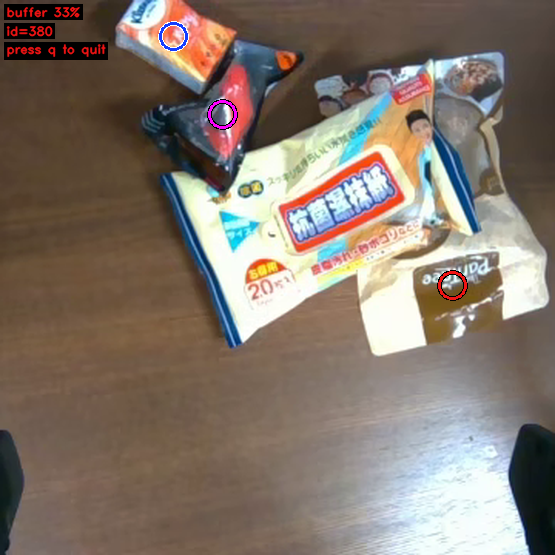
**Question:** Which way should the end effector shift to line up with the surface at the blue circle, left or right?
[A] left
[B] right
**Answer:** A

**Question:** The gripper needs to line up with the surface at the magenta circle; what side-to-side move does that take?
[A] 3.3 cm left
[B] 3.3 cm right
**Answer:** A

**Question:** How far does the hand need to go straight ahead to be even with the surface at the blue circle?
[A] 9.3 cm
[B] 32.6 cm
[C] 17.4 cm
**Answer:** B

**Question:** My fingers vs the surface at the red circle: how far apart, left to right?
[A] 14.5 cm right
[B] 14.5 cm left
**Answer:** A

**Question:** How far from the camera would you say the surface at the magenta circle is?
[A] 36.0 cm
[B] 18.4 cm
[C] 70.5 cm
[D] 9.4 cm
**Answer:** A

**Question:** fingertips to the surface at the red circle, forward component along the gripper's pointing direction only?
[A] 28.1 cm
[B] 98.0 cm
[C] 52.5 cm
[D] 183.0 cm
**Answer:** A

